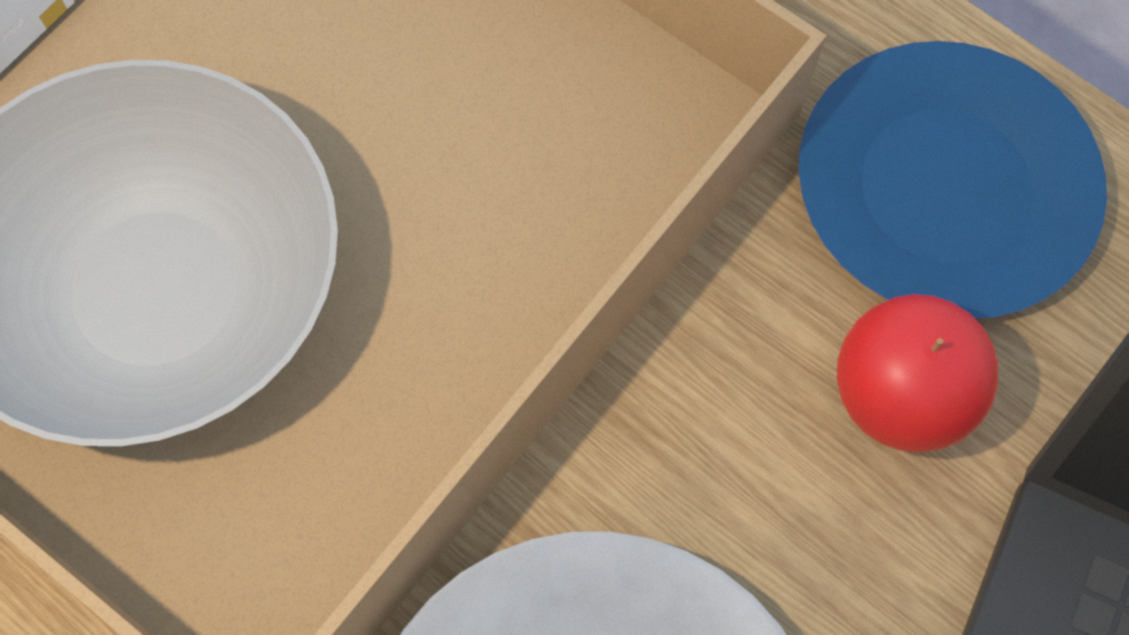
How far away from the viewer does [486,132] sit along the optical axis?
759mm

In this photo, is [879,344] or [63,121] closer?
[879,344]

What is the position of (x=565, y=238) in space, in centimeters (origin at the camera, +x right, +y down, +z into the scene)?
(0.1, -3.8, 73.9)

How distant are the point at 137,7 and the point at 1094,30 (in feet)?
2.246

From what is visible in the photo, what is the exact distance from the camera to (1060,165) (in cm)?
74.9

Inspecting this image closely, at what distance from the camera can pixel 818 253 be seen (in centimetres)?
74.2

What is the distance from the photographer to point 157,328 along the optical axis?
715 mm

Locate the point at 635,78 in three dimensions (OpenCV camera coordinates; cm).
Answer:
(3.6, -12.2, 77.1)

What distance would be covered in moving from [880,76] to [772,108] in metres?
0.095

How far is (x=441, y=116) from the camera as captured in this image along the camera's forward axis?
0.762 m

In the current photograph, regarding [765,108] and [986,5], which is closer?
[765,108]

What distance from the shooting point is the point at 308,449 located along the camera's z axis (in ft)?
2.294

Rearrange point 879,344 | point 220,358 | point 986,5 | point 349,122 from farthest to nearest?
point 986,5 > point 349,122 > point 220,358 > point 879,344

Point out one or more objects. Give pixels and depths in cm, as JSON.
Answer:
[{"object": "plate", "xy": [952, 177], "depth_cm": 75.3}]

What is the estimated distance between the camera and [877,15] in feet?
2.594

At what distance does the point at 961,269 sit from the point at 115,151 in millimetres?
414

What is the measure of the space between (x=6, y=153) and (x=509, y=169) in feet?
0.781

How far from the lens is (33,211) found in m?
0.720
